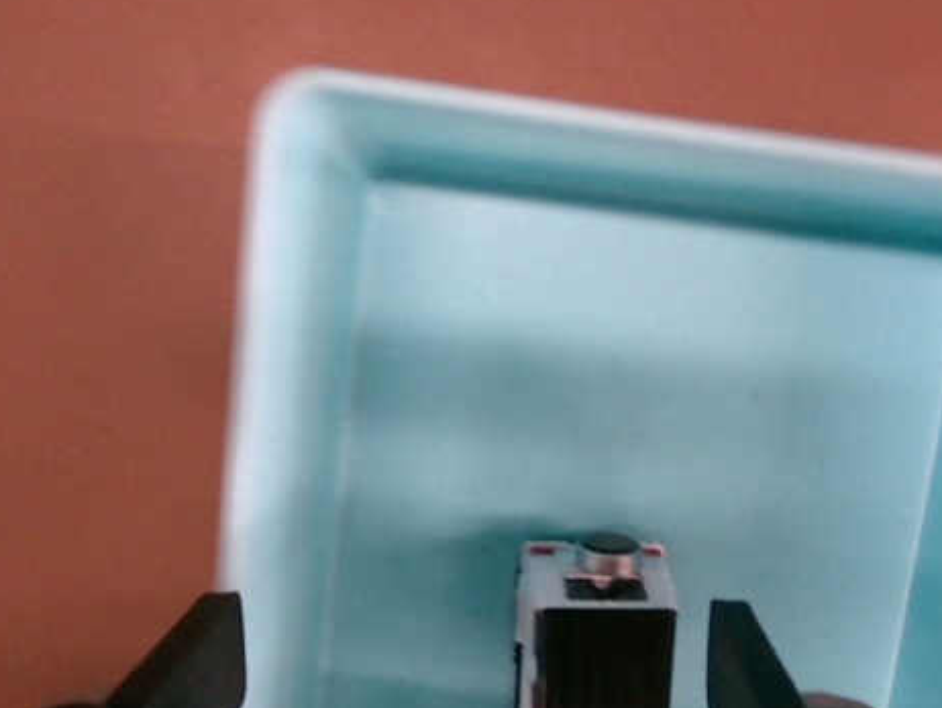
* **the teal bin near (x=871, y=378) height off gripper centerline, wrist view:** up 1.1 inches
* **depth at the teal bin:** 11.5 inches
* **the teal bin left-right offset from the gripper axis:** right 5.4 inches
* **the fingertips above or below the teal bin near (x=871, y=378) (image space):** below
